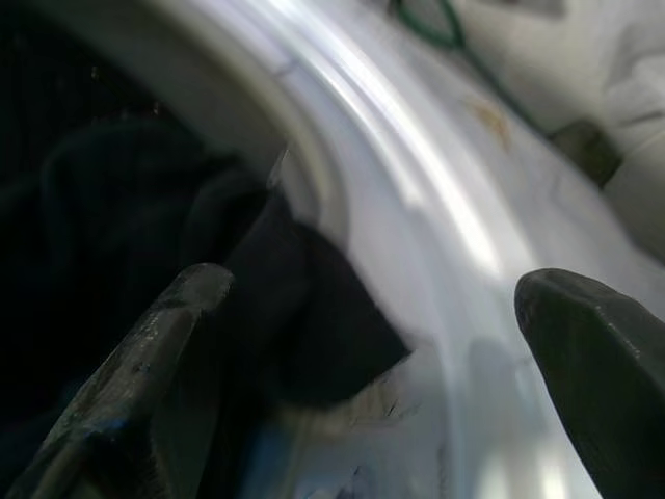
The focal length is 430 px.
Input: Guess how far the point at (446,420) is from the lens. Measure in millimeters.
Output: 145 mm
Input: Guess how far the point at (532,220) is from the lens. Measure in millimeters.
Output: 218 mm
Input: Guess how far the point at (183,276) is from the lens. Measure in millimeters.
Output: 89 mm
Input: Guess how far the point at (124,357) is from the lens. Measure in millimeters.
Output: 65 mm
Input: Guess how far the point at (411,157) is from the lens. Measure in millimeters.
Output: 232 mm
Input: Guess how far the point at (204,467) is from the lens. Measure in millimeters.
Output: 75 mm
